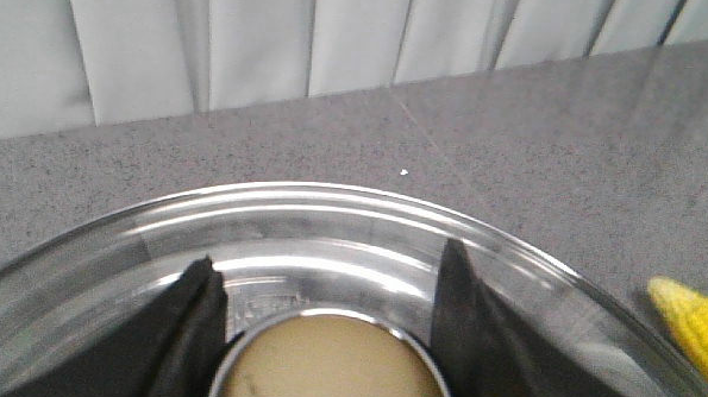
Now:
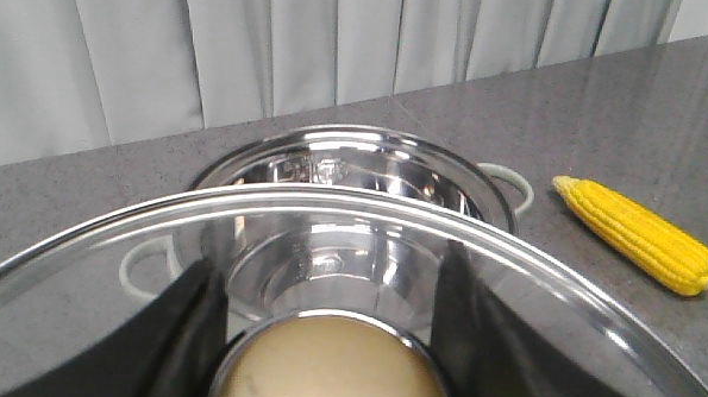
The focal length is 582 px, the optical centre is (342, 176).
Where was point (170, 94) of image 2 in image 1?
[32, 71]
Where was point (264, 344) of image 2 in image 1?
moved
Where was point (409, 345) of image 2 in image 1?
moved
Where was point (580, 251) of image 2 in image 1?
out of view
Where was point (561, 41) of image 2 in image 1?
[630, 22]
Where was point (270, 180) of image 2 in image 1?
hidden
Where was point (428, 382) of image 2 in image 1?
on the gripper
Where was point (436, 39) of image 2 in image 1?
[464, 9]
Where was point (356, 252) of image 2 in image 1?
out of view
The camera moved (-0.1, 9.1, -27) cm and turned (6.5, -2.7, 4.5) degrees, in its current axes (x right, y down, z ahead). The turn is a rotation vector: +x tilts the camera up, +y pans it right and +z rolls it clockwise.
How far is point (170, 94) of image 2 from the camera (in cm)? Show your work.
Match in image 1: (32, 71)
Lens distortion: small
Corrected for the turn = (32, 71) rotated by (-6.5, 2.7, -4.5) degrees = (65, 162)
Shift in x = 65 − 170 = -105 px
Pixels from centre = 65 − 342 = -277 px
Depth = (focal length × move right − pixels from centre × move ahead) / shift = (582 × (-0.1) − (-277) × (-27)) / (-105) = (-58.2 − 7479) / (-105) = -7537.2 / (-105) = 71.8 cm
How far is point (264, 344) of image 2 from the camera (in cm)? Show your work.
Match in image 1: it moved, so can't triangulate
Depth by eye ≈ 10.1 cm
